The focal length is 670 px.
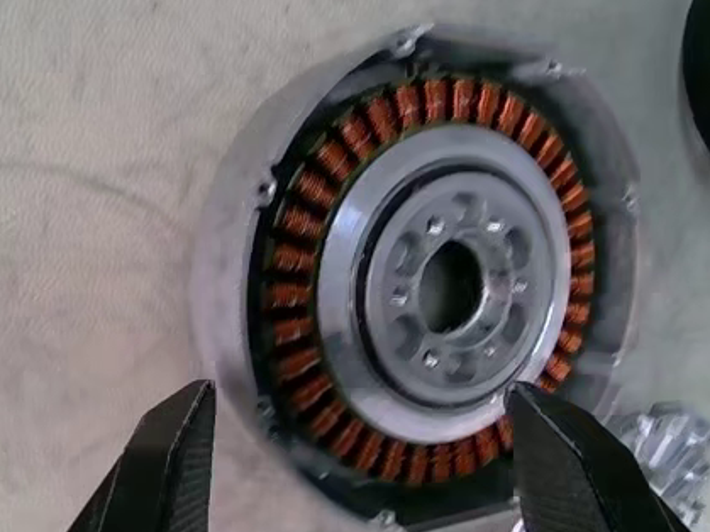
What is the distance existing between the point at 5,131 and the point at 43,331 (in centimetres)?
3.5

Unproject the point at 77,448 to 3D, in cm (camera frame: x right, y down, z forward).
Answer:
(-5.1, 3.3, 11.6)

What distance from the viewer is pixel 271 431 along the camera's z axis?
11.8 cm

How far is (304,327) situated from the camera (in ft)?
0.394

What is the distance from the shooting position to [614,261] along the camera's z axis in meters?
0.157

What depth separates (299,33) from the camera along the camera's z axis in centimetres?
13.5

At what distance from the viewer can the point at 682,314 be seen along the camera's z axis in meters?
0.213

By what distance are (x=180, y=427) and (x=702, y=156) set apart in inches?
7.45

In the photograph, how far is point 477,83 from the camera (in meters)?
0.132

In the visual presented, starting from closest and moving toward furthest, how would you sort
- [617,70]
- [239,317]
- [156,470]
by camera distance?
[156,470] < [239,317] < [617,70]

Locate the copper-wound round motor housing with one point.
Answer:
[432,290]

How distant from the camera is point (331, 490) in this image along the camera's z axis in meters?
0.124

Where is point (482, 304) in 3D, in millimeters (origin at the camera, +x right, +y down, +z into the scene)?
(26, 8, 140)

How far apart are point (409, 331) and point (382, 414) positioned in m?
0.016

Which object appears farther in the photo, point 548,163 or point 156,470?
point 548,163

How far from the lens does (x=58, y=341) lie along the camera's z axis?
11.4 centimetres

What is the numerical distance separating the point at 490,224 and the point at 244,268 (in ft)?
0.166

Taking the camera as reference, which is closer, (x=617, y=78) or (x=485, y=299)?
(x=485, y=299)
